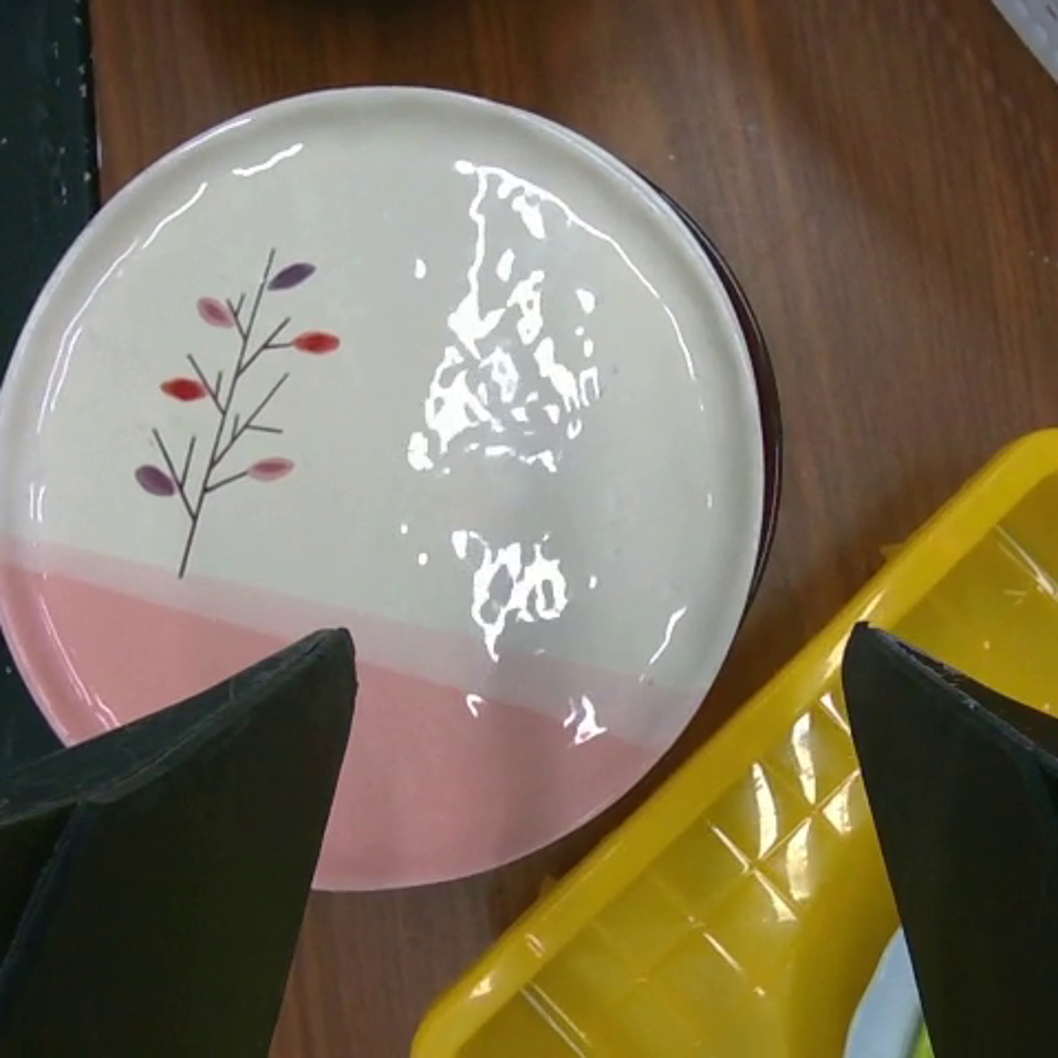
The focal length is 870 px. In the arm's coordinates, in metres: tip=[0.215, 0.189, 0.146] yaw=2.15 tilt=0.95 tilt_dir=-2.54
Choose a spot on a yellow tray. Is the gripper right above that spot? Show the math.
Yellow tray: pixel (726, 924)
Spot straight below the gripper: (606, 634)
Error right in the picture: about 0.037 m
Error up in the picture: about -0.096 m
Picture right, in the arm's axes = (cos(yaw), sin(yaw)) = (cos(2.15), sin(2.15)) = (-0.547, 0.837)
Picture up, in the arm's axes = (-sin(yaw), cos(yaw)) = (-0.837, -0.547)
Move = error right * picture right + error up * picture up = 0.037 * (-0.547, 0.837) + (-0.096) * (-0.837, -0.547) = (0.060, 0.083) m
New position = tip + move = (0.215, 0.189) + (0.060, 0.083) = (0.275, 0.272) m
Length of the move = sqrt(0.060^2 + 0.083^2) = 0.102 m
Lined up (within 0.02 m)? 0.102 >= 0.02, so no
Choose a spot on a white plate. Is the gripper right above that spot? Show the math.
White plate: pixel (486, 450)
Spot straight below the gripper: (606, 634)
Error right in the picture: about -0.031 m
Error up in the picture: about 0.047 m
Picture right, in the arm's axes = (cos(yaw), sin(yaw)) = (cos(2.15), sin(2.15)) = (-0.547, 0.837)
Picture up, in the arm's axes = (-sin(yaw), cos(yaw)) = (-0.837, -0.547)
Move = error right * picture right + error up * picture up = -0.031 * (-0.547, 0.837) + 0.047 * (-0.837, -0.547) = (-0.022, -0.052) m
New position = tip + move = (0.215, 0.189) + (-0.022, -0.052) = (0.193, 0.137) m
Length of the move = sqrt((-0.022)^2 + (-0.052)^2) = 0.056 m
Lined up (within 0.02 m)? 0.056 >= 0.02, so no
